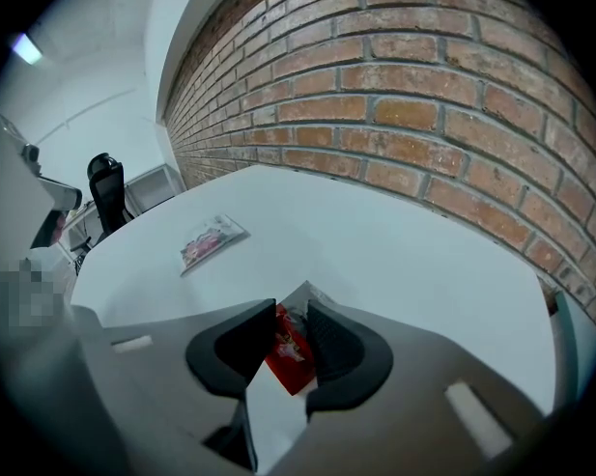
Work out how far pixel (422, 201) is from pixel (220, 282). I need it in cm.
33.2 centimeters
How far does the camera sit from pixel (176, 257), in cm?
15.7 centimeters
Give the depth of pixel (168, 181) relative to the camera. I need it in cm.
174.5 centimeters
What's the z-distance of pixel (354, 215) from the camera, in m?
0.204 meters
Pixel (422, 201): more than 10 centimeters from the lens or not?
yes
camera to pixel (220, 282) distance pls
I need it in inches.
5.1 inches
